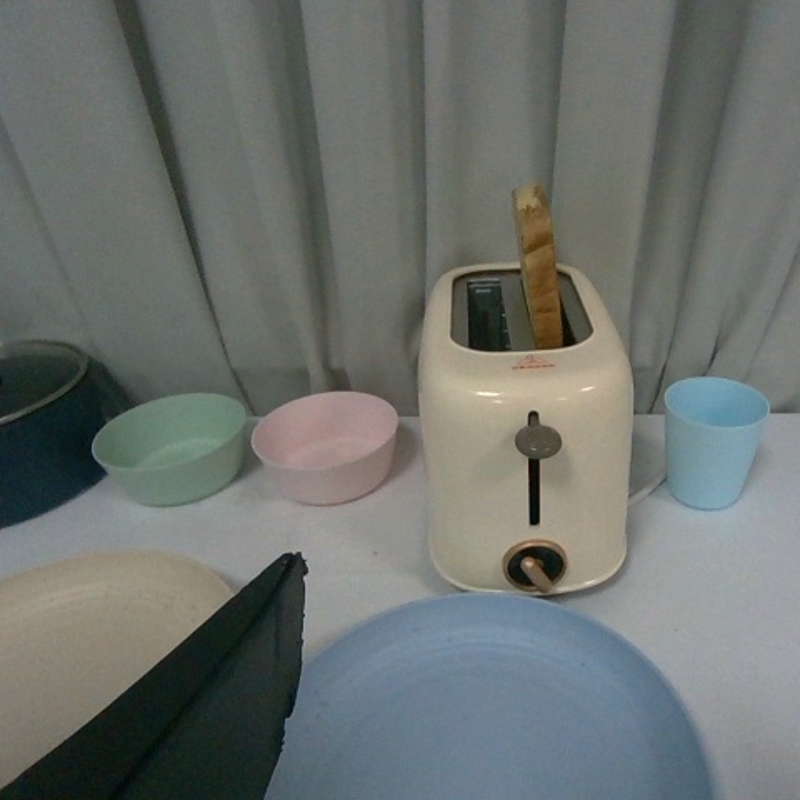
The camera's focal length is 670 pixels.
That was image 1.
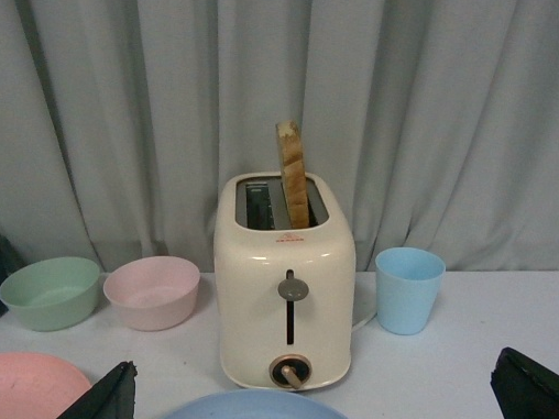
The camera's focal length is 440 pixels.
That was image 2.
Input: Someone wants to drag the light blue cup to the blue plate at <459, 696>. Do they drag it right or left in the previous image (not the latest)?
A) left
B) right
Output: A
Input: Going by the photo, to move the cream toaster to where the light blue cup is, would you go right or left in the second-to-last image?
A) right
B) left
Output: A
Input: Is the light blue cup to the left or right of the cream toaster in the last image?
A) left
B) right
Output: B
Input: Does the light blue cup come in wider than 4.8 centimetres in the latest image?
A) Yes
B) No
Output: A
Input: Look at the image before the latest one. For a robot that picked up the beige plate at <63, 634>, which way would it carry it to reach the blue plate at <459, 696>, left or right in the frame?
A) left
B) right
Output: B
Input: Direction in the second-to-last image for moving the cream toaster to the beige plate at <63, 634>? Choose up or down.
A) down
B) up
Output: A
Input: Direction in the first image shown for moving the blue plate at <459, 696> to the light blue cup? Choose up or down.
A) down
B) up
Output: B
